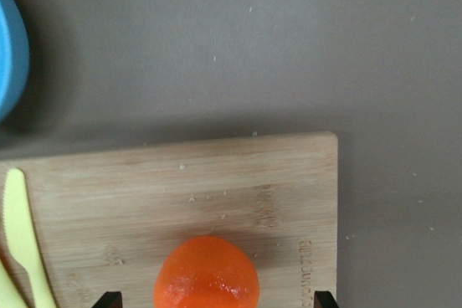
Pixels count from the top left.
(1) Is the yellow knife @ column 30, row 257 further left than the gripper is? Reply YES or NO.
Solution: YES
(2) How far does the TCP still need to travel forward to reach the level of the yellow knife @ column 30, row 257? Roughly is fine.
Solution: 3 inches
